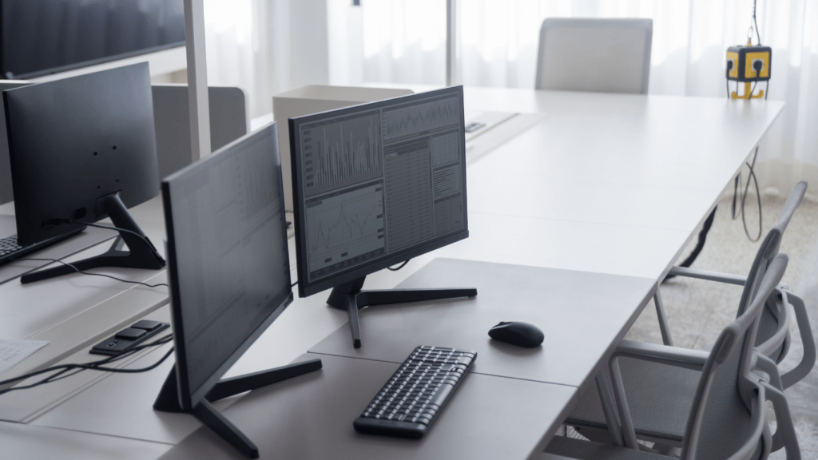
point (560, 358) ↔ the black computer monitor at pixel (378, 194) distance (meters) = 0.45
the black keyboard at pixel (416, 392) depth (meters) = 2.03
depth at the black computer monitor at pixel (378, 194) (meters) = 2.31
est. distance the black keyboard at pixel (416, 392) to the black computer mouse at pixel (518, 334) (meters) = 0.27
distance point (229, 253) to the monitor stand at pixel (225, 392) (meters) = 0.26
